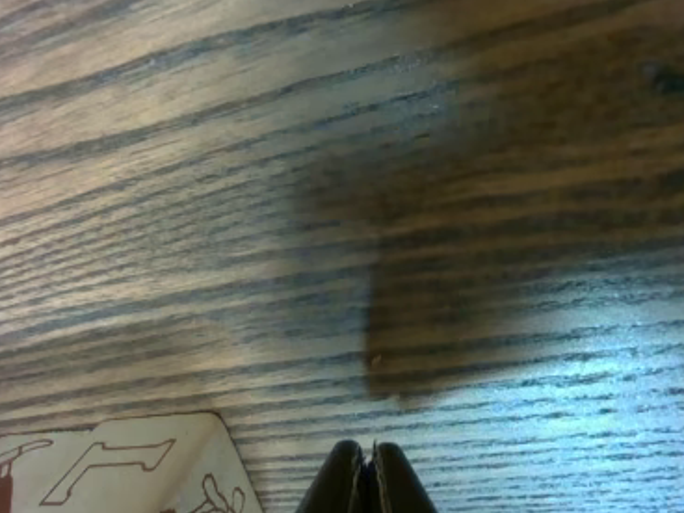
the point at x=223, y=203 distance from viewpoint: 98mm
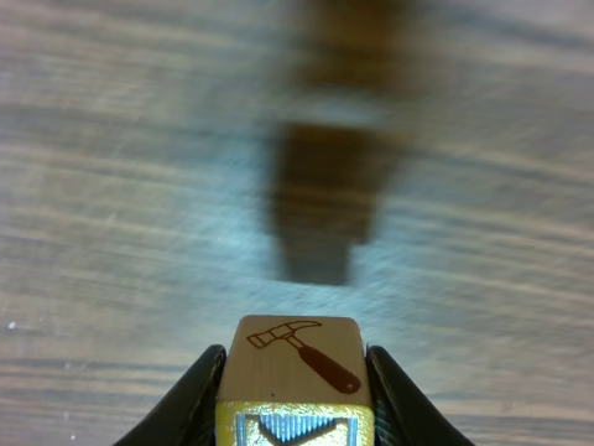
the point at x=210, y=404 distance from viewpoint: 76mm
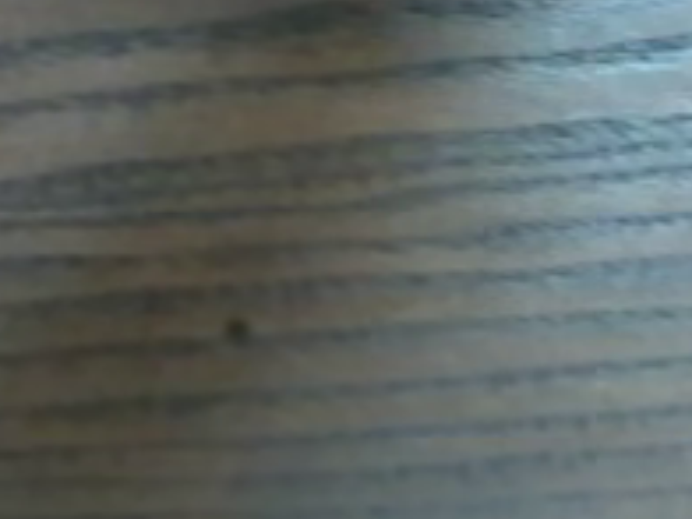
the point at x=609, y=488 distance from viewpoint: 169mm
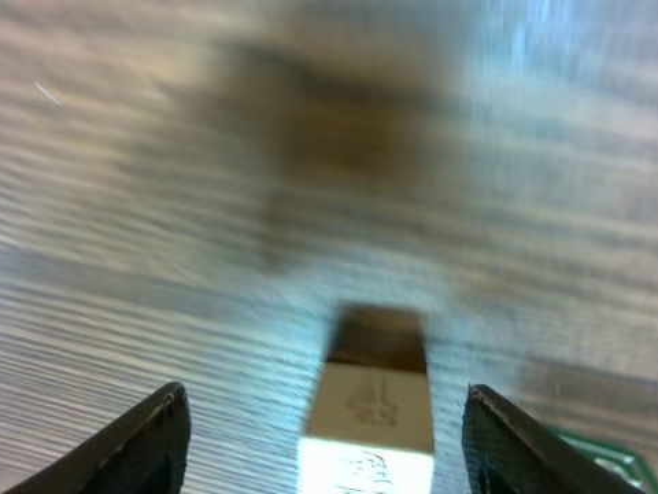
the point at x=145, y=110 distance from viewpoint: 113mm
